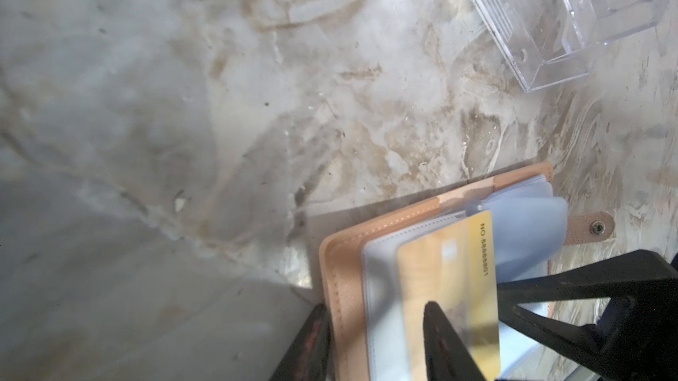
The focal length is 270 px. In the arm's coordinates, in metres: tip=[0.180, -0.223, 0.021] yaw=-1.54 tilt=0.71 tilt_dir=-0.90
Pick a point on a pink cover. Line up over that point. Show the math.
Pink cover: pixel (342, 268)
Going straight down, the gripper lands at: (366, 317)
Error right in the picture ≈ -0.008 m
Error up in the picture ≈ 0.018 m
Picture right, in the arm's axes = (cos(yaw), sin(yaw)) = (cos(-1.54), sin(-1.54)) = (0.031, -1.000)
Picture up, in the arm's axes = (-sin(yaw), cos(yaw)) = (1.000, 0.031)
Move = error right × picture right + error up × picture up = -0.008 × (0.031, -1.000) + 0.018 × (1.000, 0.031) = (0.018, 0.009) m
New position = tip + move = (0.180, -0.223) + (0.018, 0.009) = (0.198, -0.214) m
Length of the move = √(0.018² + 0.009²) = 0.02012 m
Lined up to begin with (within 0.02 m)? 0.02012 ≥ 0.02, so no
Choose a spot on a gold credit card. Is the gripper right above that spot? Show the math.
Gold credit card: pixel (445, 260)
Going straight down, the gripper lands at: (366, 317)
Error right in the picture ≈ 0.036 m
Error up in the picture ≈ 0.013 m
Picture right, in the arm's axes = (cos(yaw), sin(yaw)) = (cos(-1.54), sin(-1.54)) = (0.031, -1.000)
Picture up, in the arm's axes = (-sin(yaw), cos(yaw)) = (1.000, 0.031)
Move = error right × picture right + error up × picture up = 0.036 × (0.031, -1.000) + 0.013 × (1.000, 0.031) = (0.014, -0.036) m
New position = tip + move = (0.180, -0.223) + (0.014, -0.036) = (0.194, -0.259) m
Length of the move = √(0.014² + (-0.036)²) = 0.039 m
Lined up (within 0.02 m)? 0.039 ≥ 0.02, so no
